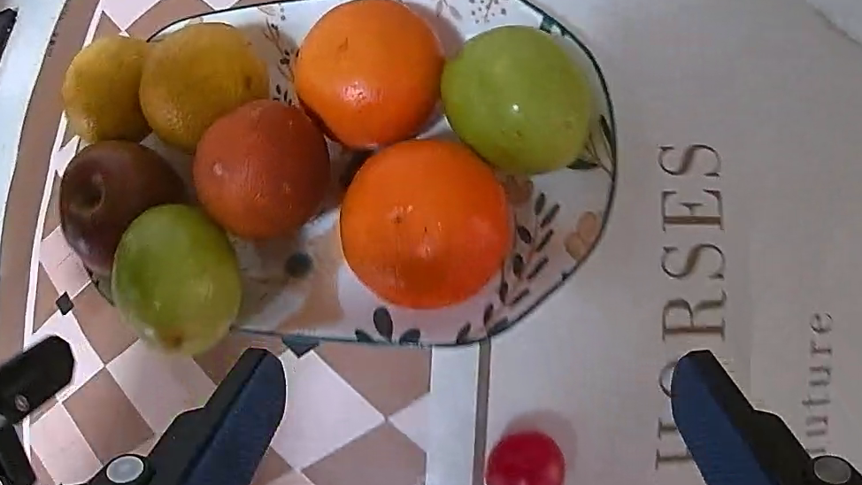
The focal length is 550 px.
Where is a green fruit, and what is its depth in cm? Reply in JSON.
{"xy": [516, 99], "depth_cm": 18.8}
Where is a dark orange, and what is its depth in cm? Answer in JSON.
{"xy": [427, 231], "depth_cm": 18.0}
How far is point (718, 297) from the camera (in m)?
0.215
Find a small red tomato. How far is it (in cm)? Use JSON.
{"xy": [526, 463], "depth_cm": 18.9}
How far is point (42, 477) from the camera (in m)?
0.229
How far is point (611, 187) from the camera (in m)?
0.202
